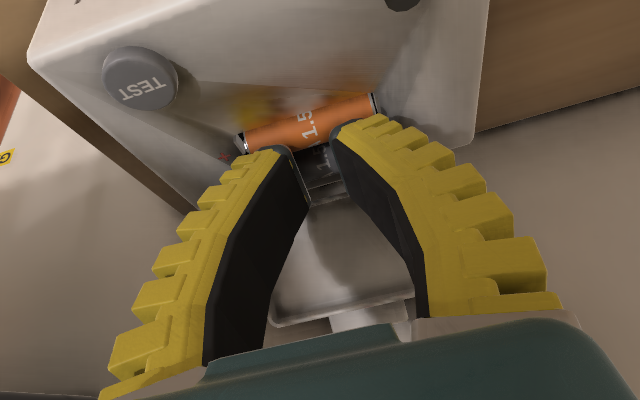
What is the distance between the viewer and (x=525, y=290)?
66 millimetres

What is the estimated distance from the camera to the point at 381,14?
10.7 cm

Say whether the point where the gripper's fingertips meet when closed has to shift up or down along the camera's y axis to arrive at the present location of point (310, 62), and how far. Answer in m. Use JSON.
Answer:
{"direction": "up", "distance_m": 0.032}

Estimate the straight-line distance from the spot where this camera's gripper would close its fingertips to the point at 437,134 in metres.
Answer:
0.05

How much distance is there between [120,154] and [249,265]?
0.13 m

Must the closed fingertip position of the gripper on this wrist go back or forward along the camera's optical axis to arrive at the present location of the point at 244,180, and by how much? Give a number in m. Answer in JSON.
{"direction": "back", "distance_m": 0.020}

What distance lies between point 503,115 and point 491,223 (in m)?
0.16

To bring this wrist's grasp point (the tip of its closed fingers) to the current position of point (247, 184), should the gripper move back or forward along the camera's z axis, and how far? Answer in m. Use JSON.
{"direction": "back", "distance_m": 0.022}

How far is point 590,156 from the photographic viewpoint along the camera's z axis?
0.662 feet

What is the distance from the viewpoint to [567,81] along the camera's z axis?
199mm

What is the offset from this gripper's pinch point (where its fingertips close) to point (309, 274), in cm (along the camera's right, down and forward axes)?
(-0.5, 4.5, 3.4)

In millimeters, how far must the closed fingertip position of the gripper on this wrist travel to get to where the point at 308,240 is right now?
45

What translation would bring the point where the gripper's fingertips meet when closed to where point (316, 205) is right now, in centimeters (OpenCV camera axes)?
(-0.1, 1.3, 3.2)

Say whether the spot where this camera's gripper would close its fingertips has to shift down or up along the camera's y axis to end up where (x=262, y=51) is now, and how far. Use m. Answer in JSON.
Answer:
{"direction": "up", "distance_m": 0.033}

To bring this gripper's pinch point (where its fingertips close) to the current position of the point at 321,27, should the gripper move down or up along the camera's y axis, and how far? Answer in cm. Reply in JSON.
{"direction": "up", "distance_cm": 3.8}

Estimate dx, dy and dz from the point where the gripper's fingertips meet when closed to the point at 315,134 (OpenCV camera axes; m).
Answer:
(-0.001, -0.013, -0.005)

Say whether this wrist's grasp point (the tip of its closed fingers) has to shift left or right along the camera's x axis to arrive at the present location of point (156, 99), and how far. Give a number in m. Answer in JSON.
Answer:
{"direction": "left", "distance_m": 0.049}

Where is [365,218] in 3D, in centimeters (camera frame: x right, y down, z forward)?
(2.0, 0.8, 17.0)

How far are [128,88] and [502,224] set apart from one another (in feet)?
0.34

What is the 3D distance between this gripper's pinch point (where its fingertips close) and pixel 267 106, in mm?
30
